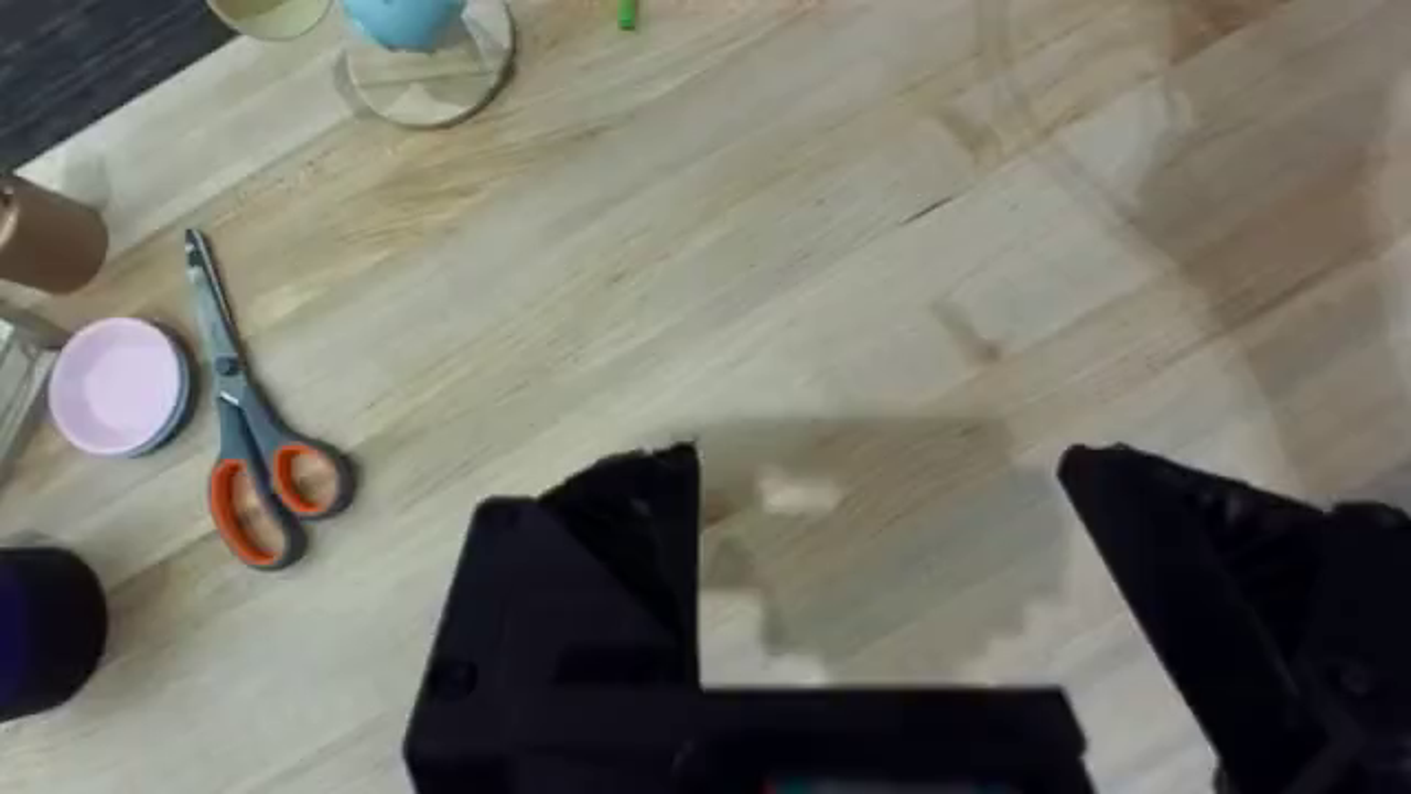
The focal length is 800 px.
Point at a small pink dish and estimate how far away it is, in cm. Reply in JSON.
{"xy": [122, 387], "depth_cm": 46.7}
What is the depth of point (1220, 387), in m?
0.408
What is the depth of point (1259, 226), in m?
0.416
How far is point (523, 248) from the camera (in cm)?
46.2
